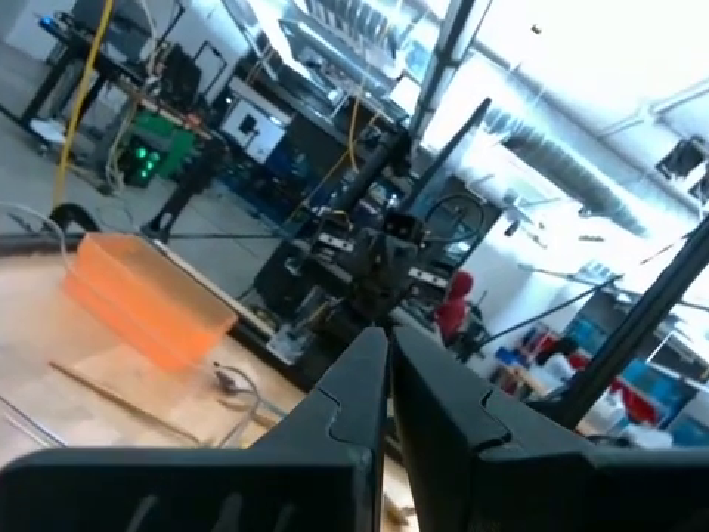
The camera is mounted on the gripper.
distance camera to the spot at pixel (71, 223) (m): 0.7
the spot at pixel (207, 154) distance to camera (m): 4.1
closer to viewer the spot at pixel (672, 40) vs the spot at pixel (152, 61): spot at pixel (672, 40)
3D distance between the spot at pixel (169, 49) and the spot at pixel (207, 154) (m): 1.2
farther of the spot at pixel (557, 251) and the spot at pixel (452, 452): spot at pixel (557, 251)
the spot at pixel (169, 49) observed depth (m): 4.3
